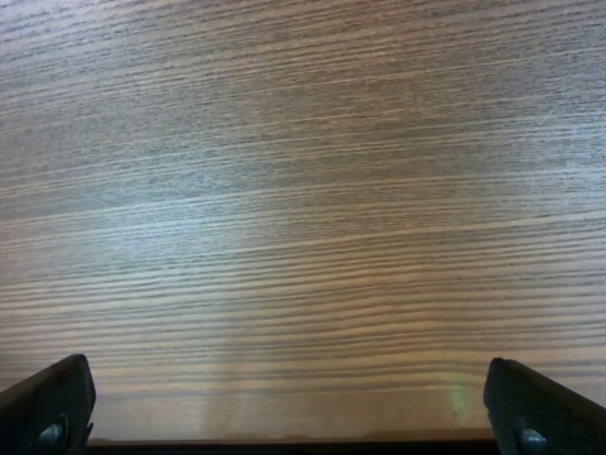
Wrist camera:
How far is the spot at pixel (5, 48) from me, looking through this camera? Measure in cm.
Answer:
The depth is 16.2 centimeters.
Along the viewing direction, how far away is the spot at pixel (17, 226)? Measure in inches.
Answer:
About 8.8 inches.
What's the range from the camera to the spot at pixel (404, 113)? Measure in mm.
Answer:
The depth is 167 millimeters.
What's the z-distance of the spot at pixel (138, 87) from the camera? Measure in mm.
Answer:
Somewhere near 168 millimeters.
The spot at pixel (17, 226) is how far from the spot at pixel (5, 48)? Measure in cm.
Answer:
Estimated: 10.3 centimeters.
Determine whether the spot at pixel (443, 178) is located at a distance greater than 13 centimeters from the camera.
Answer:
yes
